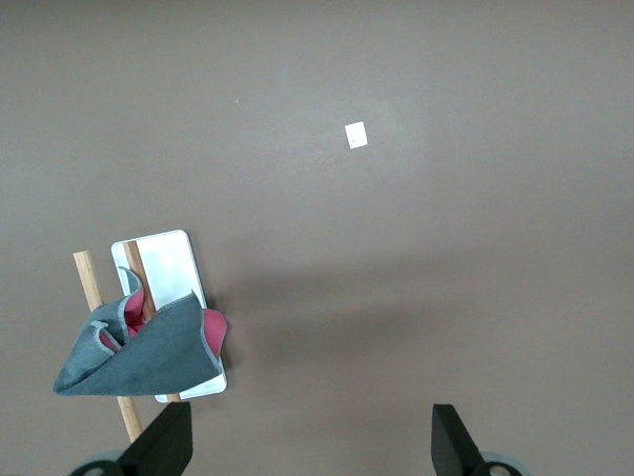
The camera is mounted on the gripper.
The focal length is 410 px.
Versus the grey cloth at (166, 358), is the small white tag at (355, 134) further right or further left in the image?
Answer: Right.
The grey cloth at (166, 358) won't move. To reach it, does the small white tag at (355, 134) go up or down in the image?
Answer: Down.
